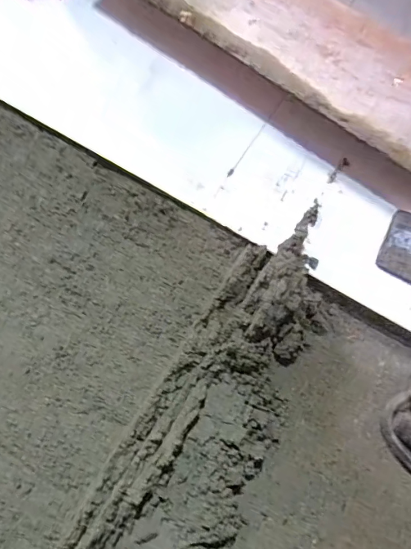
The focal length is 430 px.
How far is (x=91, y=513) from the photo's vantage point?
0.457 m

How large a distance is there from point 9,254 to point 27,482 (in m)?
0.302

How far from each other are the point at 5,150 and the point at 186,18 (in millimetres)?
338

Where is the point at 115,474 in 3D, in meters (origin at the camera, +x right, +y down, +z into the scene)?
(-0.104, 0.231, 0.477)

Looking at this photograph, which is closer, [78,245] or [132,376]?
[132,376]

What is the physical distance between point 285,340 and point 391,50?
0.417 meters

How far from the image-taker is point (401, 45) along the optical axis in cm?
61.7

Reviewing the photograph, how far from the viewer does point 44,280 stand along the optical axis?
59.2 cm

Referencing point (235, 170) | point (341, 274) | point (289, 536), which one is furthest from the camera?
point (235, 170)

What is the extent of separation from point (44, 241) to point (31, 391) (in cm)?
20.9

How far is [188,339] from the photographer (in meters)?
0.540

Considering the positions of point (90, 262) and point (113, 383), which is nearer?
point (113, 383)

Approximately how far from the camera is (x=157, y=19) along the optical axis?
68.4cm

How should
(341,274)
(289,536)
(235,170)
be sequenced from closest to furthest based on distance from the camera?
(289,536) < (341,274) < (235,170)

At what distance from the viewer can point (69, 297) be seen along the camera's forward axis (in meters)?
0.583

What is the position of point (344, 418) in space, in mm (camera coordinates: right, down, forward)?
(177, 188, 546)

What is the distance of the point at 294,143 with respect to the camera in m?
0.652

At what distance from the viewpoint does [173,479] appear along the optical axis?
48.5 centimetres

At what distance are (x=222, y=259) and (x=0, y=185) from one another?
1.156 ft

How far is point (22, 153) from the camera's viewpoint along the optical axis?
0.672 m

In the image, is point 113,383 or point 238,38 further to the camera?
point 238,38

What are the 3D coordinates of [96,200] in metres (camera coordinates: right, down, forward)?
(-0.162, -0.105, 0.642)

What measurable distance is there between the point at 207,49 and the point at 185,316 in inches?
15.54
